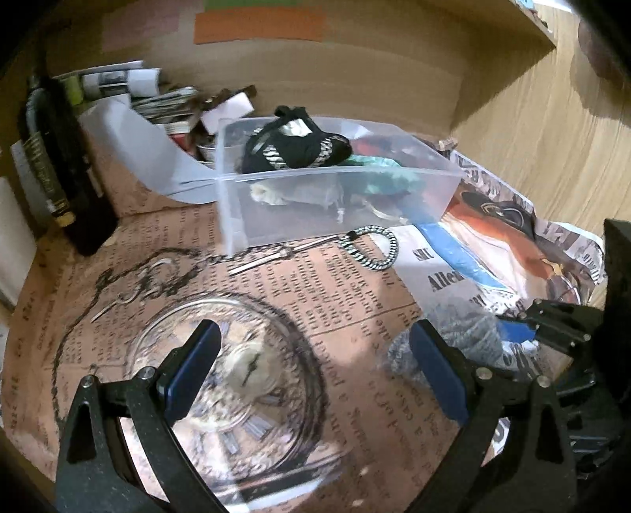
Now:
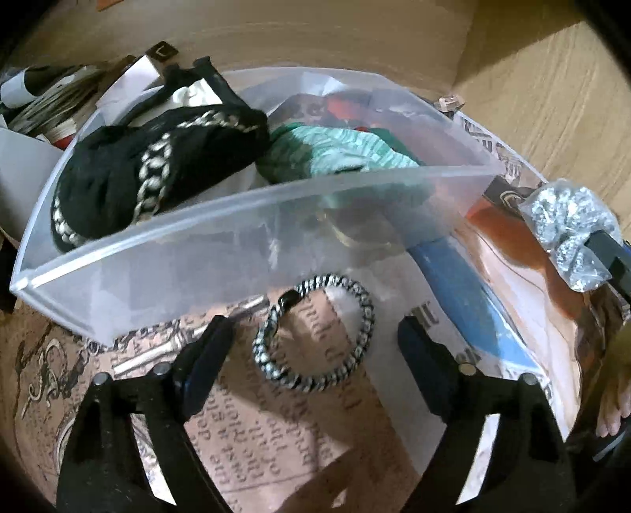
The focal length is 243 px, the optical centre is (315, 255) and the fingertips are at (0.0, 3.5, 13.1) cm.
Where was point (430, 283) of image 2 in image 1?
[427, 240]
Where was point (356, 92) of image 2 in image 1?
[378, 137]
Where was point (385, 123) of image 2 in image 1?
[398, 158]
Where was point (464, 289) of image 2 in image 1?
[449, 245]
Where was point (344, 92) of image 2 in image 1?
[369, 137]
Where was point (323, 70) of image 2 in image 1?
[357, 121]
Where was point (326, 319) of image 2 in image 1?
[371, 246]
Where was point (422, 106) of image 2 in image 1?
[423, 147]
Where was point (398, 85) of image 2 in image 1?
[406, 132]
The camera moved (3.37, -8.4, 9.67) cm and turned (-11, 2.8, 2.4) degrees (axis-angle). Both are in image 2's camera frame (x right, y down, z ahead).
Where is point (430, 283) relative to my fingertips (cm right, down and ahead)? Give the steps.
In image 1: (427, 240)
Lens distortion: small
With the camera's turn undone = (427, 240) rotated by (11, -2.8, -2.4) degrees = (415, 188)
Parallax in y = 188 − 283 = -95 px
Pixels from centre = 188 − 255 = -67 px
Depth = (focal length × move down − pixels from centre × move ahead) / parallax = (243 × (-8.4) − (-67) × 9.67) / (-95) = (-2041.2 − (-647.89)) / (-95) = -1393.31 / (-95) = 14.7 cm
Right of the camera ≈ 7.6 cm
Down from the camera ≈ 1.9 cm
Offset = (right, down, depth) − fingertips = (7.6, 1.9, 14.7) − (0.0, 3.5, 13.1) = (7.6, -1.6, 1.6) cm
If I closed now, would that point be between the fingertips? no
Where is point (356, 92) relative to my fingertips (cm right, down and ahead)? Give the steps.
In image 1: (378, 137)
Lens distortion: too large to triangulate
Estimated depth ≈ 19.3 cm
Right of the camera ≈ 4.0 cm
Down from the camera ≈ -15.7 cm
Offset = (right, down, depth) − fingertips = (4.0, -15.7, 19.3) − (0.0, 3.5, 13.1) = (4.0, -19.2, 6.2) cm
If I closed now, would that point be between the fingertips? no
